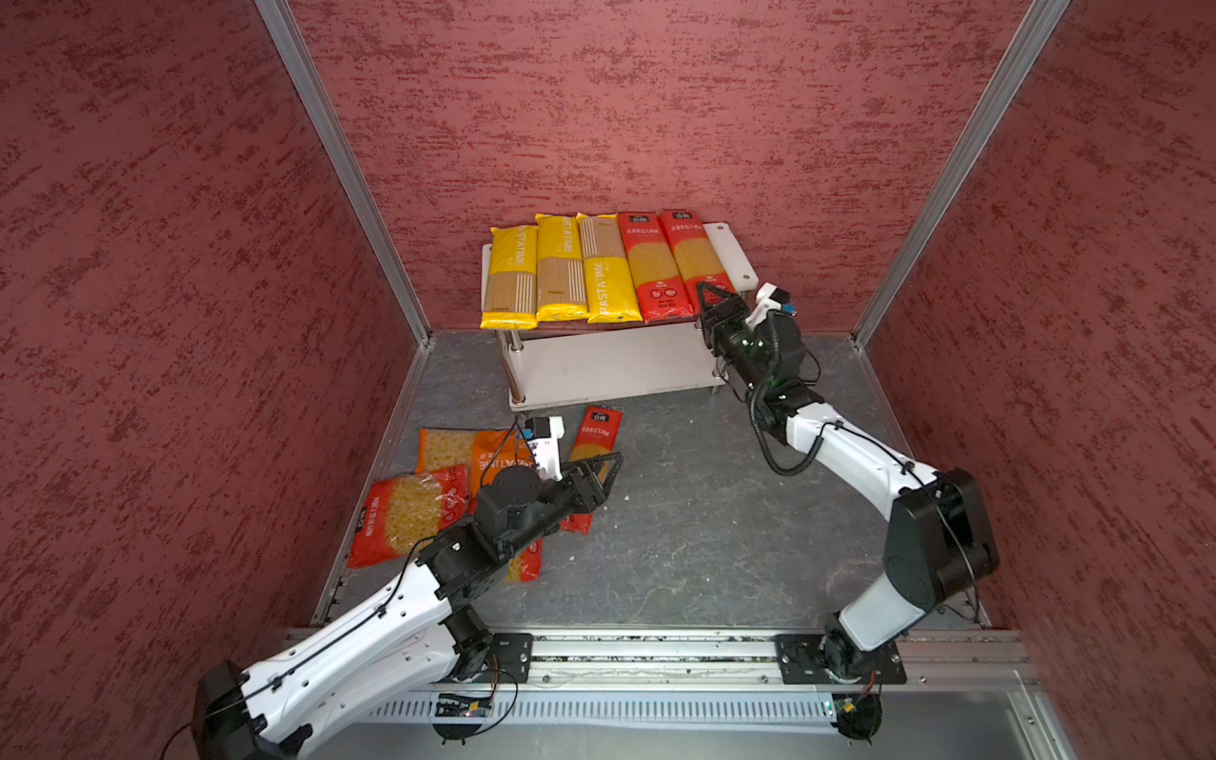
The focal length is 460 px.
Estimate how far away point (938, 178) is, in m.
0.927
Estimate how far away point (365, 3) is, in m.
0.716
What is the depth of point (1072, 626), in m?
0.684
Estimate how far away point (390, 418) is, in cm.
111.9
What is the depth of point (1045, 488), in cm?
72.9
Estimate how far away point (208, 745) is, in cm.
43.5
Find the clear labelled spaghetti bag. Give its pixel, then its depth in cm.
(661, 289), 78.3 cm
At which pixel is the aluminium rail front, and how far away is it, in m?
(559, 660), 0.767 m
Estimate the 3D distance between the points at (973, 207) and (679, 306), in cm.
62.9
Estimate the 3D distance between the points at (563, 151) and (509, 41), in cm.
19.0
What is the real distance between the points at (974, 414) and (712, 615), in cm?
62.6
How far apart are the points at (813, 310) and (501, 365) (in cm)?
81.0
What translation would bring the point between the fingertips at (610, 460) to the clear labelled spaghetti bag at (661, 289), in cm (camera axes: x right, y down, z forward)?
8.5, -27.9, 7.2
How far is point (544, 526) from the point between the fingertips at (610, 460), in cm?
15.3
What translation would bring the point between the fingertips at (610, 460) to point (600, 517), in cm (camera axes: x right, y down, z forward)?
-2.5, 14.9, 20.1
